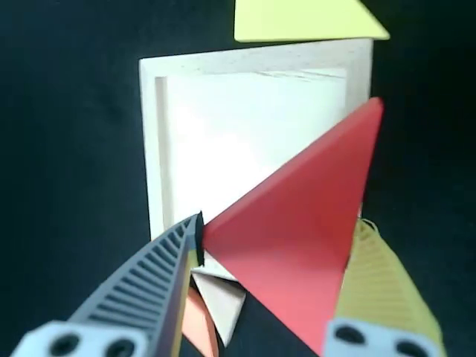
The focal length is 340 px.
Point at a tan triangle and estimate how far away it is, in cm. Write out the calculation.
Pixel: (224, 299)
Endpoints: (208, 310), (245, 293)
Span in pixels = √((245 − 208)² + (310 − 293)²) = 41 px
Actual span ≈ 2.5 cm
Depth = focal length × actual span / span in pixels = 340 × 2.5 / 41 = 20.7 cm
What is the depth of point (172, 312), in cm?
8.7
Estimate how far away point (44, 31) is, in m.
0.226
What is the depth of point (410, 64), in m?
0.140
